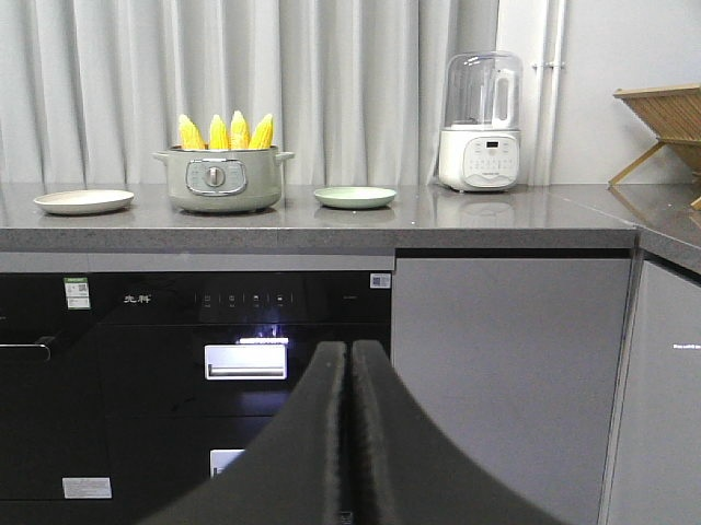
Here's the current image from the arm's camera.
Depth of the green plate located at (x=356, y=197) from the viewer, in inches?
Somewhere near 49.4 in.
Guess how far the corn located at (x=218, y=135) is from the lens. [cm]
124.4 cm.
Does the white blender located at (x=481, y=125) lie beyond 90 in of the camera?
No.
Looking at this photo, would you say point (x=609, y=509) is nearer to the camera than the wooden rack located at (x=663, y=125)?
Yes.
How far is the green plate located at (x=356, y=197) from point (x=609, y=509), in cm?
83.7 cm or so.
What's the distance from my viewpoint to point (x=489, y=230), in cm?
Depth: 99.9 cm.
